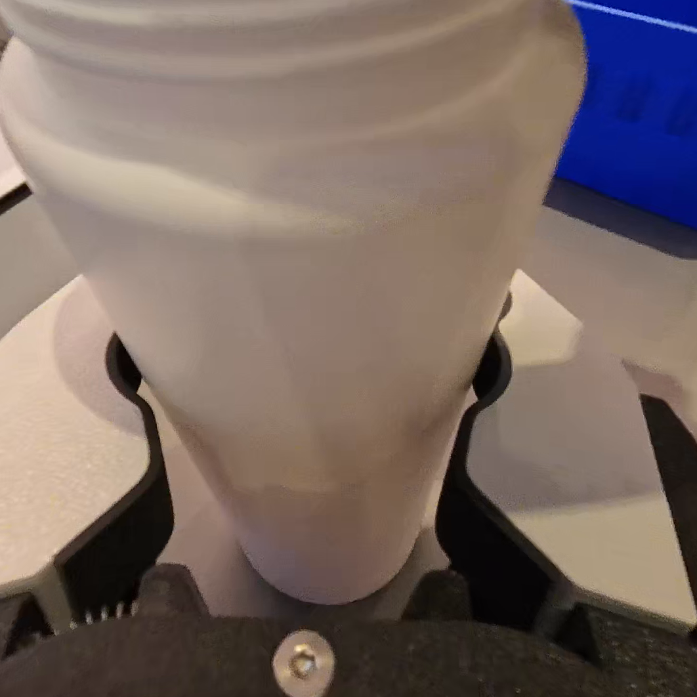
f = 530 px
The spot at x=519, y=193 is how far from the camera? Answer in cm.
Measured from the camera, the spot at x=519, y=193 is 6.0 centimeters away.
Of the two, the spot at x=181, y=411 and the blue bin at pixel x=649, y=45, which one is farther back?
Of the pair the spot at x=181, y=411 and the blue bin at pixel x=649, y=45, the one farther out is the blue bin at pixel x=649, y=45.
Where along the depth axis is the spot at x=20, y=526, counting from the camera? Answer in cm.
Seen from the camera, the spot at x=20, y=526 lies at a depth of 6.5 centimeters.
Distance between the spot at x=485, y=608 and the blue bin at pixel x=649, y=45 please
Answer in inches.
From the spot at x=485, y=608 to the blue bin at pixel x=649, y=45 it is 10.3 inches.
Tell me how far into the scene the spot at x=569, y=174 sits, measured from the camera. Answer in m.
The distance between the lens and the spot at x=569, y=174 is 0.315 meters.
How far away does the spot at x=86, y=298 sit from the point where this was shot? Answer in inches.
The estimated depth of the spot at x=86, y=298 from the camera is 4.1 inches.
